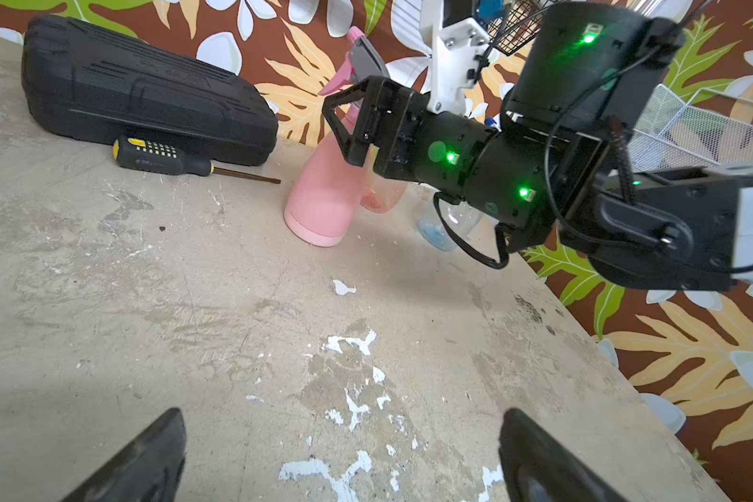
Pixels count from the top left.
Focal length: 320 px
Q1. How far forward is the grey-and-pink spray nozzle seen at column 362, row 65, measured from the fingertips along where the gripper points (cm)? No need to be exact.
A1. 27 centimeters.

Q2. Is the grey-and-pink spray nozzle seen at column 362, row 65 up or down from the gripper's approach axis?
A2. Move the gripper up.

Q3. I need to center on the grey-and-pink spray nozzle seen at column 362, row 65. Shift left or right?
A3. The answer is right.

